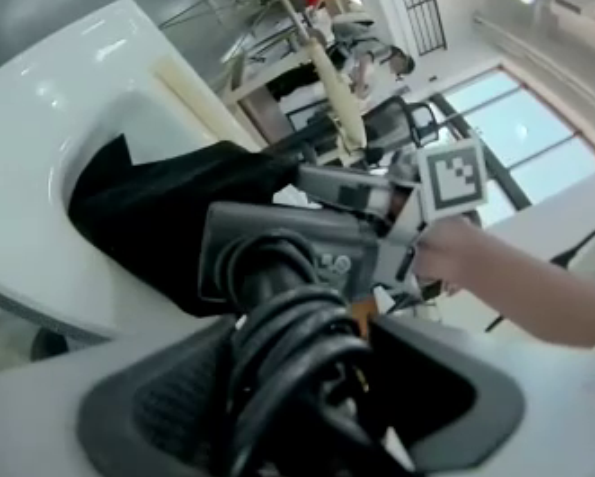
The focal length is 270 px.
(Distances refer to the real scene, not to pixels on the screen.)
The straight-line distance between pixel (455, 4) and pixel (62, 285) is 7.86 m.
Seen from the camera, pixel (139, 130) lies at a depth of 0.33 m.
Pixel (63, 17) lies at a distance from pixel (477, 42) of about 7.77 m.
The depth of pixel (477, 42) is 4.78 m.
In camera coordinates, pixel (455, 4) has a depth of 4.35 m.
Pixel (63, 17) has a depth from the camera of 0.58 m.
Measured from the camera, pixel (53, 148) is 0.17 m away.
In the depth comparison of pixel (62, 285) and pixel (470, 170), the closer one is pixel (62, 285).
